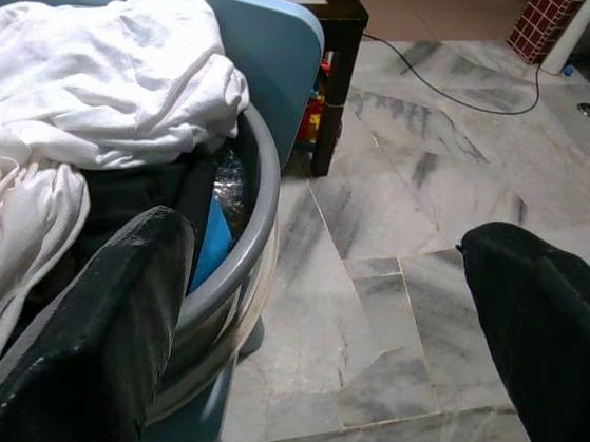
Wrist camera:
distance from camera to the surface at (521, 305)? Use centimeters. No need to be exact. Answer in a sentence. Seen from the camera, the surface at (521, 305) lies at a depth of 8 centimeters.
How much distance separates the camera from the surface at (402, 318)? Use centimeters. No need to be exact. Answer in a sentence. In this image, the depth of the surface at (402, 318) is roughly 93 centimeters.
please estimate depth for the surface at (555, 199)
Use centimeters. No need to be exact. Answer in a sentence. The distance from the camera to the surface at (555, 199) is 120 centimeters.
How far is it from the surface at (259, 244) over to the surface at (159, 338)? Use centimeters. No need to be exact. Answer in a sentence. The distance of the surface at (259, 244) from the surface at (159, 338) is about 22 centimeters.
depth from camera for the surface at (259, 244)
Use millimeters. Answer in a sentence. The estimated depth of the surface at (259, 244) from the camera is 293 millimeters.
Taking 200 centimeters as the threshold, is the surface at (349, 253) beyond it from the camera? No
